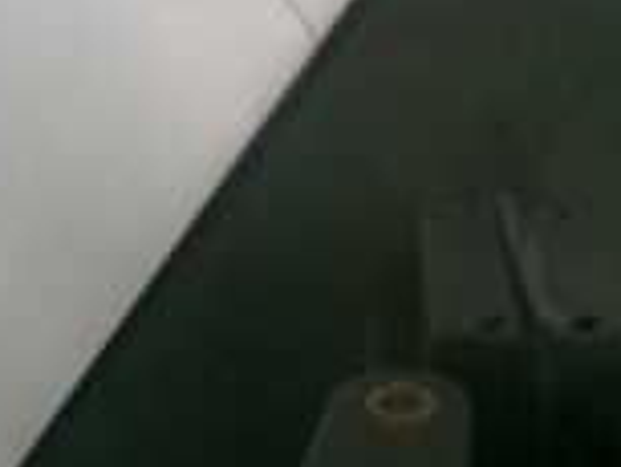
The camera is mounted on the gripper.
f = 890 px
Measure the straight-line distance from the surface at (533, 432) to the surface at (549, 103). approximately 69 mm
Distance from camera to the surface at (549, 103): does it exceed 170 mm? no
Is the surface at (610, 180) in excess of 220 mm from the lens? no
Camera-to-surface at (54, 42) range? approximately 154 mm
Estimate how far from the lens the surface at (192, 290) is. approximately 138 mm
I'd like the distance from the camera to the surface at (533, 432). approximately 75 mm
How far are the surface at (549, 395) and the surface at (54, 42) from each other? approximately 111 mm
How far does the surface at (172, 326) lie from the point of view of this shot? approximately 138 mm
